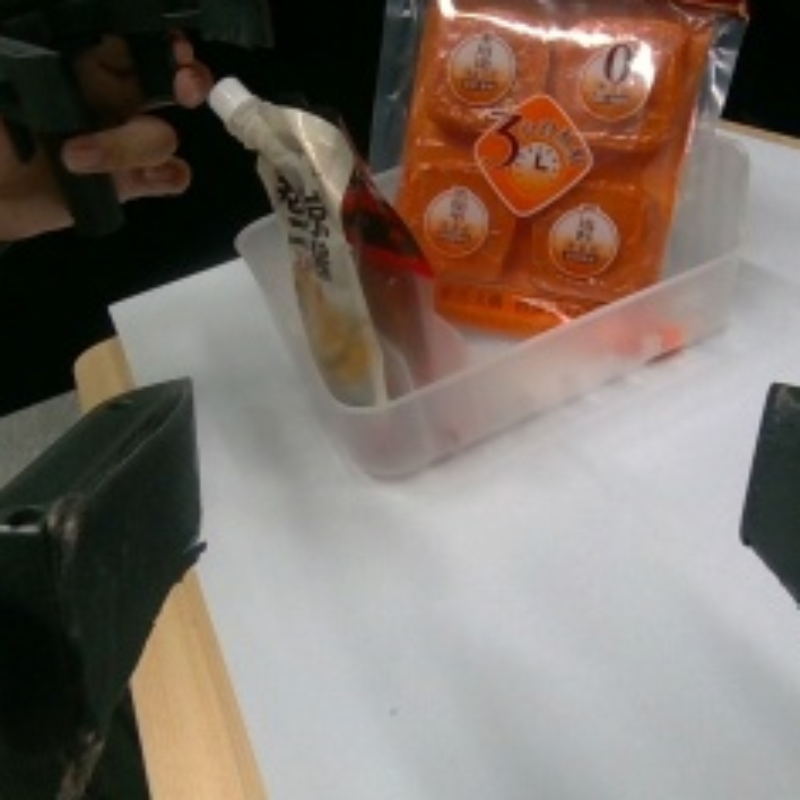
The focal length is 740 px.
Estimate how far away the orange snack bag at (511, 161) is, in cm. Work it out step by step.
Actual size ≈ 14.7 cm
Opposite edges: (401, 161), (683, 161)
Size in the image = 683 - 401 = 282 px
Distance = focal length * actual size / size in the image = 740 * 14.7 / 282 = 38.6 cm
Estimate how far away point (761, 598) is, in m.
0.262
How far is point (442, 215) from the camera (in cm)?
40.1
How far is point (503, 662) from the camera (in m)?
0.262
